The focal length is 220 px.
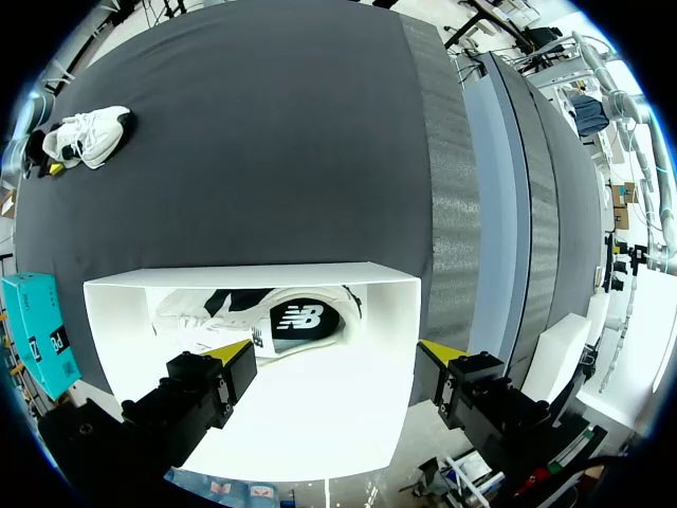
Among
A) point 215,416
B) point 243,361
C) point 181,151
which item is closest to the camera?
point 215,416

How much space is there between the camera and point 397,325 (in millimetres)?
237

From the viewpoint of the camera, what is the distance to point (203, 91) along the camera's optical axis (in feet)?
0.81

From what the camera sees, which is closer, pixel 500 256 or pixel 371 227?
pixel 371 227

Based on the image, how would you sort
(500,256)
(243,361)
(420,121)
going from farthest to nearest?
(500,256)
(420,121)
(243,361)

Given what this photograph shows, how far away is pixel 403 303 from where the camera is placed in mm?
222

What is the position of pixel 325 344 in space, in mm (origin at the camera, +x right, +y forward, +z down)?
(-13, 249, 100)

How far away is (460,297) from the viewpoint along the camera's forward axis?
0.38 meters

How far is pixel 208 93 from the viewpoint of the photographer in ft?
0.82

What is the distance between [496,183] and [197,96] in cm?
72.2

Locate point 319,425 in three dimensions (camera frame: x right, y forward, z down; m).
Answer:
(-0.031, 0.332, 0.310)

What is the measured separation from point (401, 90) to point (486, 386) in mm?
449

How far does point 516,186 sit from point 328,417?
74.3 cm

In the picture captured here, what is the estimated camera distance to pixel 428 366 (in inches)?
3.38

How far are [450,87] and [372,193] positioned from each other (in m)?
0.34

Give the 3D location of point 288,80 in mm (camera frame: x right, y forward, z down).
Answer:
(-80, 277, -296)

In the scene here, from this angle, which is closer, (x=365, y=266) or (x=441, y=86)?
(x=365, y=266)

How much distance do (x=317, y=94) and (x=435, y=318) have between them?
438 millimetres

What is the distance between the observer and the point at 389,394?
0.25m

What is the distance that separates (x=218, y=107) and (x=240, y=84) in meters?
0.06

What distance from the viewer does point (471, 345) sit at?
19.40 inches

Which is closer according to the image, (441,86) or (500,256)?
(441,86)

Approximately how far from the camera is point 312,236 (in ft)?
1.02
